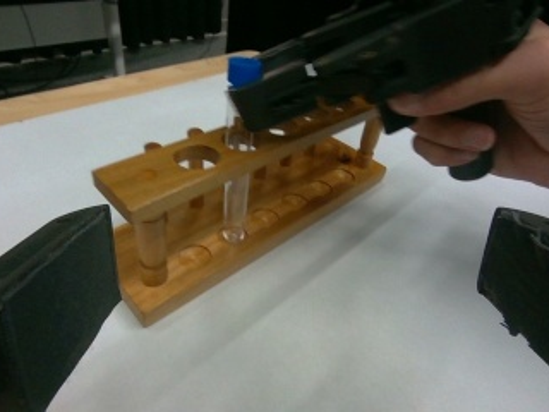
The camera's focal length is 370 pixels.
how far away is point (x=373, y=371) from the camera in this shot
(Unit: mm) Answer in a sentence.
The depth is 202 millimeters.
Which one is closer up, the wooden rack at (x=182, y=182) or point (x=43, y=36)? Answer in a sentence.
The closer one is the wooden rack at (x=182, y=182).
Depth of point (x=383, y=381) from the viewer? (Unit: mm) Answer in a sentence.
The depth is 198 millimeters.
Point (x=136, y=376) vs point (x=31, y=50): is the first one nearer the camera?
Yes
